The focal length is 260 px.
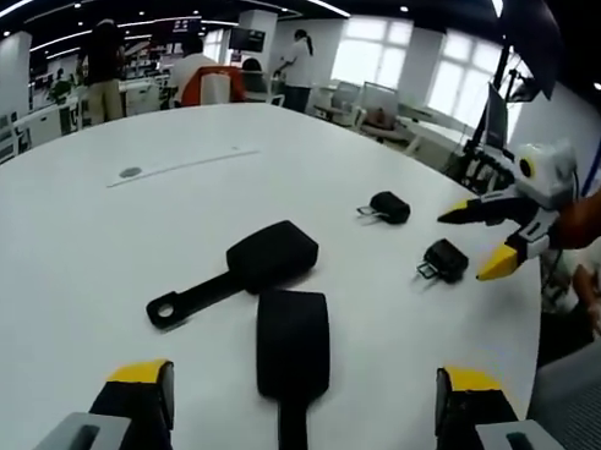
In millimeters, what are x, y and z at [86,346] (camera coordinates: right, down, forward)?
(-165, 87, 132)

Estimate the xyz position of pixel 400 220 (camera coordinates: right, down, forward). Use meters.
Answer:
(0.146, -0.008, 0.361)

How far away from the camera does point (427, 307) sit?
0.764 feet

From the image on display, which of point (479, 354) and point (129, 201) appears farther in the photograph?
point (129, 201)

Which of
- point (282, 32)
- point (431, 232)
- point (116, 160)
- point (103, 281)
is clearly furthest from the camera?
point (282, 32)

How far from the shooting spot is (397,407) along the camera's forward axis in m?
0.14

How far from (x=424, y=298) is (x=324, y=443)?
0.18m

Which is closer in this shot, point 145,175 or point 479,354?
point 479,354

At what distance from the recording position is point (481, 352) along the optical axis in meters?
0.19

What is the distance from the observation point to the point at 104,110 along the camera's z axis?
1.96 m

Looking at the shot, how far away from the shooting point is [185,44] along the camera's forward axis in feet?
7.71

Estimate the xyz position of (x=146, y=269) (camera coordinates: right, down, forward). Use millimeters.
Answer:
(-146, 39, 212)

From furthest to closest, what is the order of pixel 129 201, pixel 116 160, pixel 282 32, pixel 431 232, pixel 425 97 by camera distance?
pixel 282 32, pixel 425 97, pixel 116 160, pixel 431 232, pixel 129 201

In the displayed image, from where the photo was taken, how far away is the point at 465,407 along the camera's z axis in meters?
0.06

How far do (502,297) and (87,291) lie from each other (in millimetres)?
476

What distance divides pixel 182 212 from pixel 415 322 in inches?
11.34

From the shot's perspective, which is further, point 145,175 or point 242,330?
point 145,175

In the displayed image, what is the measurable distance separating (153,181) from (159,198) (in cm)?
6.3

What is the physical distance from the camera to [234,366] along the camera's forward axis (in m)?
0.16

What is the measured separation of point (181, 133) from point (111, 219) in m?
0.40

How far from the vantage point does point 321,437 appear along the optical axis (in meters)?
0.12

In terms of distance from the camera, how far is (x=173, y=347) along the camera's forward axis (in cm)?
15.6

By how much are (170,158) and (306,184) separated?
265 mm
